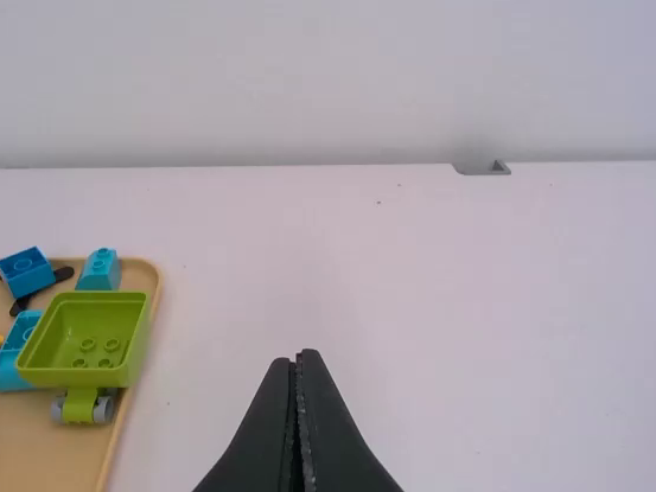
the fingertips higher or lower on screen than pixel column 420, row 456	higher
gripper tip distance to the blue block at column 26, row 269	33.7 centimeters
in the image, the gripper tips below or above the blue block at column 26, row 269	below
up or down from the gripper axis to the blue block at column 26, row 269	down
